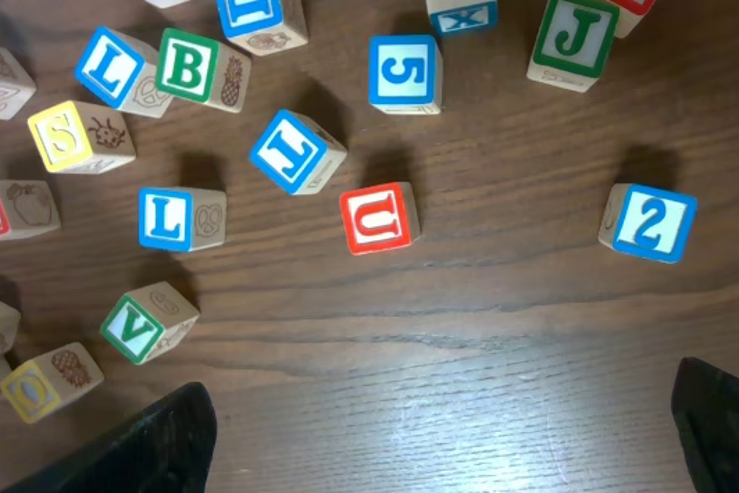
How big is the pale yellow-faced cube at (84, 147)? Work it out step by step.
Physical size ≈ 3.7 cm
Endpoints: (68, 102), (94, 172)
Apparent size = √((94 - 68)² + (172 - 102)²) = 75 px
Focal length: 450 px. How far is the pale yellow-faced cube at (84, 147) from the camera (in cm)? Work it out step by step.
Distance from the camera = focal length · physical size / apparent size = 450 · 3.7 / 75 = 22.2 cm
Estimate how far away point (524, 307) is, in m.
0.237
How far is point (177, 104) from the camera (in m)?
0.250
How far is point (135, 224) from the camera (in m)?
0.264
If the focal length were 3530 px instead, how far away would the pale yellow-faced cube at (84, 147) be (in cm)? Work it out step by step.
Distance from the camera = focal length · physical size / apparent size = 3530 · 3.7 / 75 = 174.1 cm
